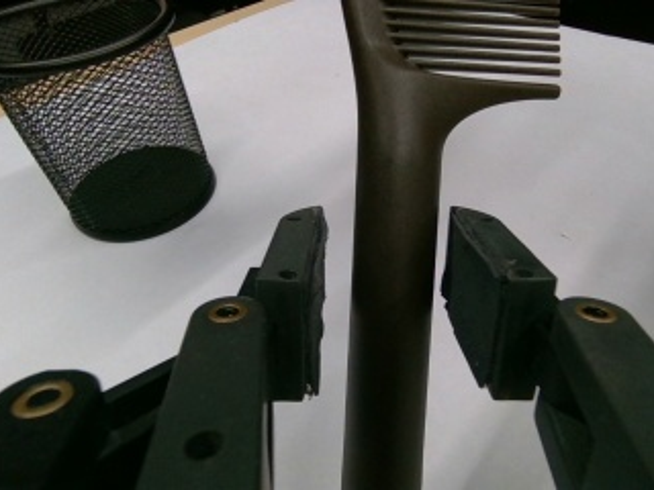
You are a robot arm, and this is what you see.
Input: I want to know how far the surface at (166, 311) is from the camera. Measure in cm.
Output: 20.7 centimetres
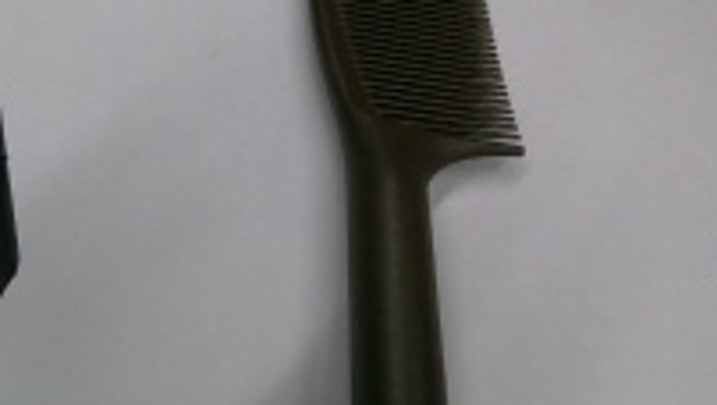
Input: I want to know how far the surface at (65, 94) is from the camera. Measure in cm.
Output: 18.1 centimetres
